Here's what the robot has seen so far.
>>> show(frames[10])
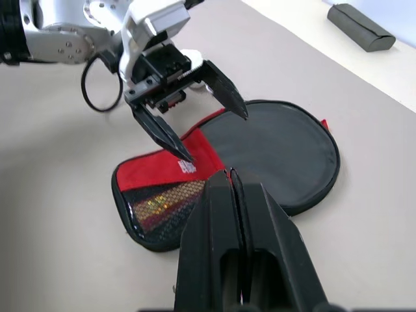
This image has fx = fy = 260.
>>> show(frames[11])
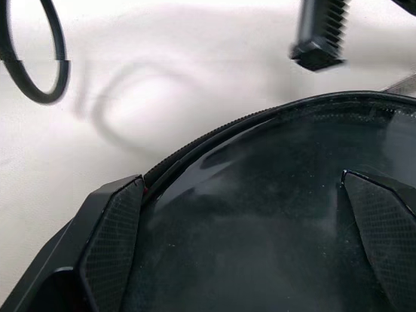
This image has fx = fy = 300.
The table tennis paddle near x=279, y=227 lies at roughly 98 mm from the camera.
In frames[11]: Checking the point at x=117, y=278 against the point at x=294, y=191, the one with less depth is the point at x=117, y=278.
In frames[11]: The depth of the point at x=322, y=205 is 100 mm.
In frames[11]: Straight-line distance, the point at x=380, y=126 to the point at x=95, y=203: 110 mm.
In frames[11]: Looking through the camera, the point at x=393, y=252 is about 71 mm away.
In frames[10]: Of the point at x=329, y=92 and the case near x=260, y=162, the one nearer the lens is the case near x=260, y=162.
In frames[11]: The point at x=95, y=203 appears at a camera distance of 73 mm.
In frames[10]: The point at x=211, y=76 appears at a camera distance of 267 mm.
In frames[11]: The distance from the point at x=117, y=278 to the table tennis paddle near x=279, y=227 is 52 mm.
